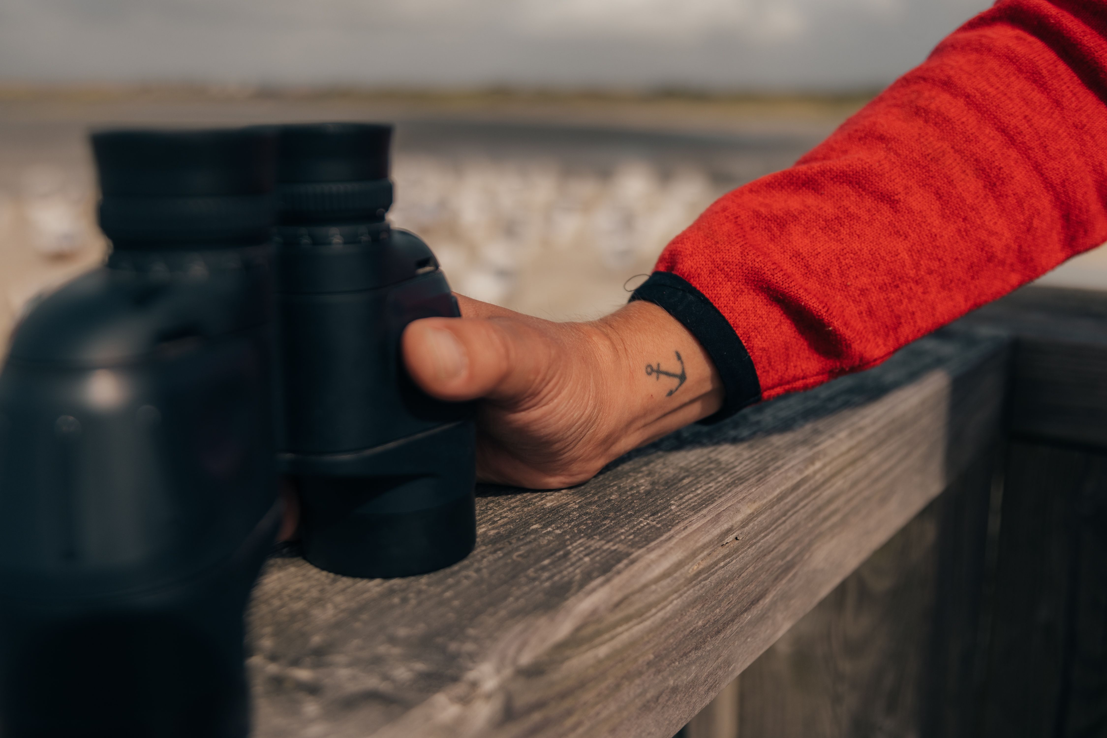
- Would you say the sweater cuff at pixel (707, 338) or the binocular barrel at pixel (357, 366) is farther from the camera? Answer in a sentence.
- Of the sweater cuff at pixel (707, 338) and the binocular barrel at pixel (357, 366), the more distant from the viewpoint is the sweater cuff.
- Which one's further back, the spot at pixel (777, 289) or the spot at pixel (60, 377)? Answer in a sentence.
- Of the pair the spot at pixel (777, 289) and the spot at pixel (60, 377), the one farther out is the spot at pixel (777, 289).
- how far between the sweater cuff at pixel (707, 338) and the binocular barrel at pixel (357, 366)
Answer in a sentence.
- The distance of the sweater cuff at pixel (707, 338) from the binocular barrel at pixel (357, 366) is about 186 millimeters.
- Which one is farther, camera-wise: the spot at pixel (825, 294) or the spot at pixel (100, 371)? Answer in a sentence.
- Of the spot at pixel (825, 294) and the spot at pixel (100, 371), the more distant from the viewpoint is the spot at pixel (825, 294).
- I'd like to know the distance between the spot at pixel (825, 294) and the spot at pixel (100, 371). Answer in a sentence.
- The straight-line distance between the spot at pixel (825, 294) and the spot at pixel (100, 371) is 303 millimeters.
